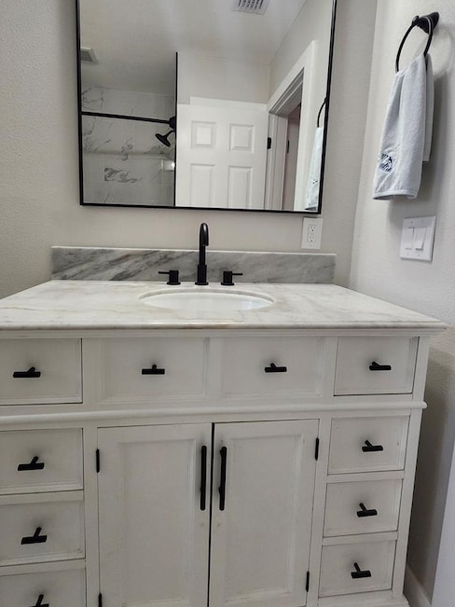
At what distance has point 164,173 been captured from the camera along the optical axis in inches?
48.0

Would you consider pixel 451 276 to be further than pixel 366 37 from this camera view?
No

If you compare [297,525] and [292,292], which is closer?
[297,525]

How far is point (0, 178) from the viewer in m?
1.16

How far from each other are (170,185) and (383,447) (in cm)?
105

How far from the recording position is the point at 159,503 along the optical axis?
33.8 inches

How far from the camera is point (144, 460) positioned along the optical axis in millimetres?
829

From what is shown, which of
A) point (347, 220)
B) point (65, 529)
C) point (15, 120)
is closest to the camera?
point (65, 529)

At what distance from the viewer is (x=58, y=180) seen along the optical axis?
1.19m

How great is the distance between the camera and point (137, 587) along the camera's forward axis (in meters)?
0.89

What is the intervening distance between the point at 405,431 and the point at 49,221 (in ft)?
4.28

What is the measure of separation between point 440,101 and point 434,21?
22cm

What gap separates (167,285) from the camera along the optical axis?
120cm

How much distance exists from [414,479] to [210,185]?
1.14m

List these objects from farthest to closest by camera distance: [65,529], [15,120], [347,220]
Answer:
1. [347,220]
2. [15,120]
3. [65,529]

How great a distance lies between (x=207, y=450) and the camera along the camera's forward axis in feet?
2.76

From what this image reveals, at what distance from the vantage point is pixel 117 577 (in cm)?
87

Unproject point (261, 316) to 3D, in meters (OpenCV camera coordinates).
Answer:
(0.08, 0.03, 0.83)

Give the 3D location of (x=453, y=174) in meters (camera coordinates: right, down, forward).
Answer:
(0.59, -0.34, 0.89)

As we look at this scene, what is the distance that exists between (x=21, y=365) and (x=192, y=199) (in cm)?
81

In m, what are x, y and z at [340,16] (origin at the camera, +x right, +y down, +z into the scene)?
(0.42, -1.07, 1.20)

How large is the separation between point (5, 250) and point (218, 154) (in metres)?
0.86

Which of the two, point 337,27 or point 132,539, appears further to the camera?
point 337,27
